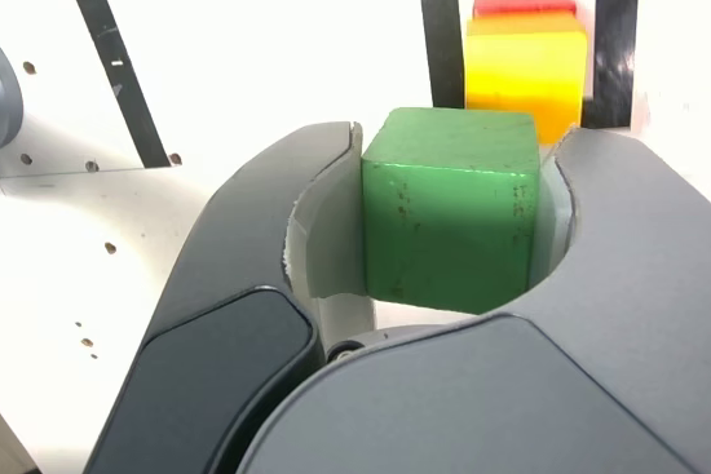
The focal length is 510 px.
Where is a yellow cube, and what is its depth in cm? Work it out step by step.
Position in the image: (525, 58)
Opposite edges: (466, 77), (583, 77)
Span in pixels = 583 - 466 = 117 px
True span ≈ 3.9 cm
Distance from the camera = focal length * true span / span in pixels = 510 * 3.9 / 117 = 17.0 cm
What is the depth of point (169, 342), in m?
0.07
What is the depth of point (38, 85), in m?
0.31
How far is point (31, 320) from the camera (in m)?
0.43
